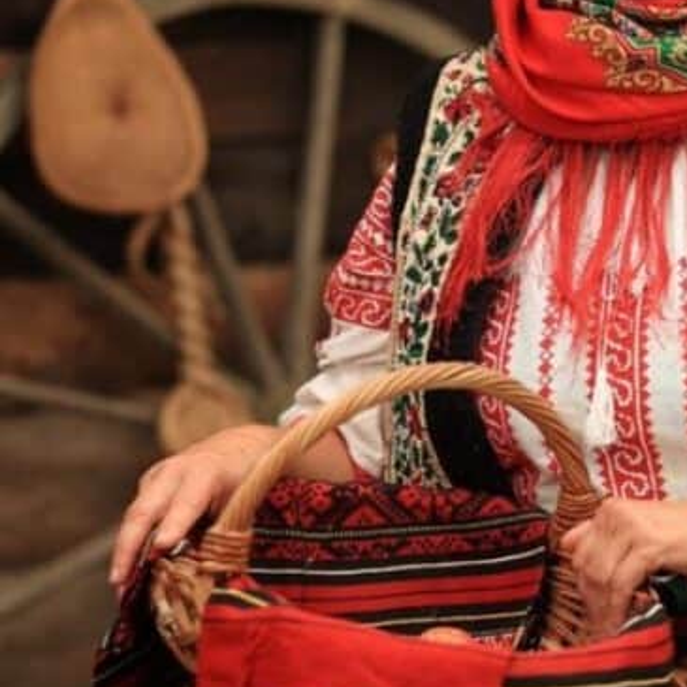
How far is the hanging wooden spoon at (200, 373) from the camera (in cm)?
425.4
